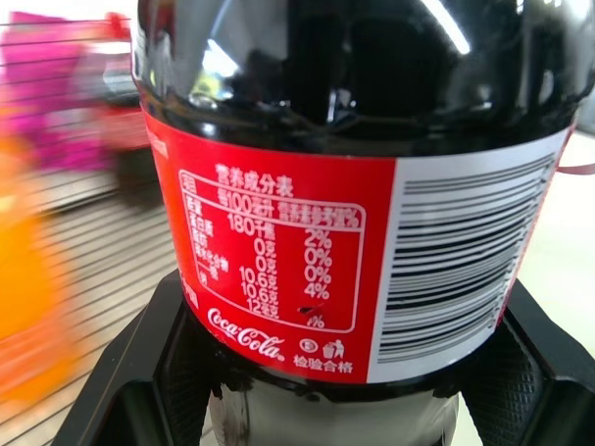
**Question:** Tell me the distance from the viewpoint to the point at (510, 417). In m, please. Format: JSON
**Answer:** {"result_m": 0.063}

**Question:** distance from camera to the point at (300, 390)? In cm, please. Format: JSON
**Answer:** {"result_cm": 5.7}

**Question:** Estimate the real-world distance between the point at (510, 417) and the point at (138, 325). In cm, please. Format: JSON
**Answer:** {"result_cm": 6.3}

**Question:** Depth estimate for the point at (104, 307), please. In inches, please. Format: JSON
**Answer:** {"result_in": 10.4}

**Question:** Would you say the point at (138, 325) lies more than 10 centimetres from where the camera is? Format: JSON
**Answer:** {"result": false}

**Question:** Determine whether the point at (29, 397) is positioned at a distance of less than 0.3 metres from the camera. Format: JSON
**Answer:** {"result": true}

